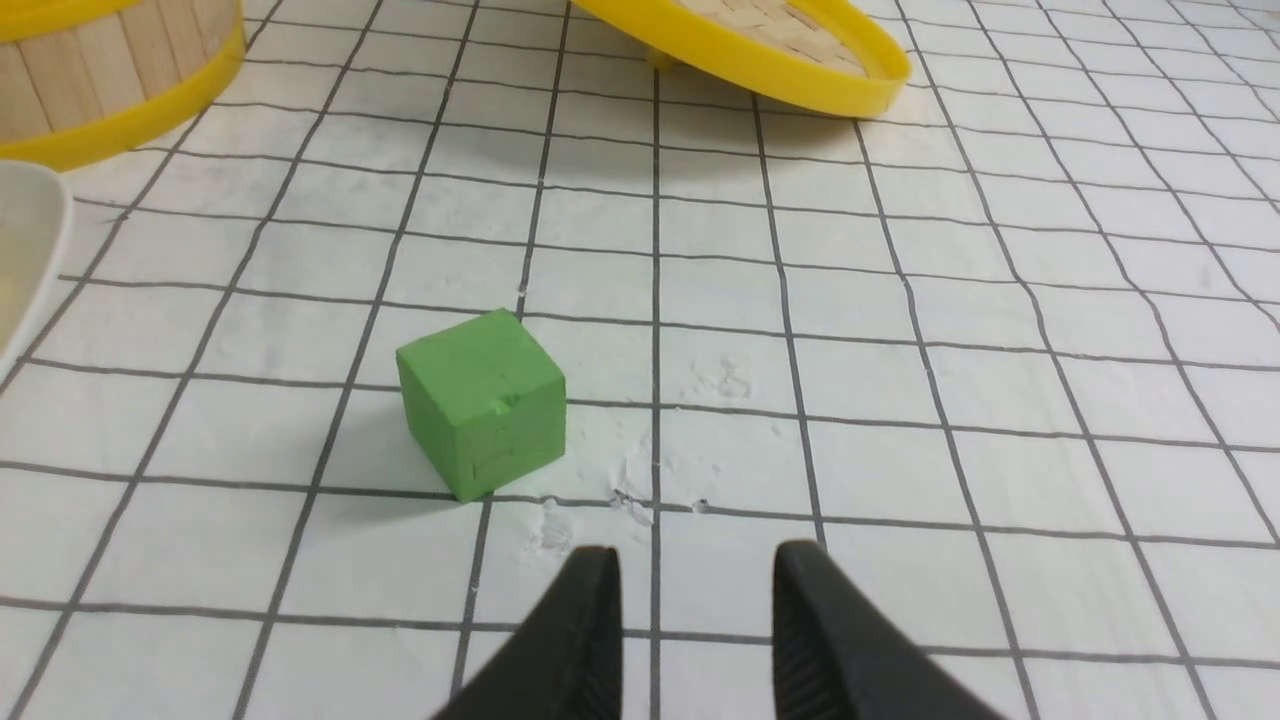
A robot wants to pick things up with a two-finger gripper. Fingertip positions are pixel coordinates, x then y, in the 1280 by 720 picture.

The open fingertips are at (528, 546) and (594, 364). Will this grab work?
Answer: No

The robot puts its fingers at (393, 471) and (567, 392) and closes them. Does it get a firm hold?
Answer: Yes

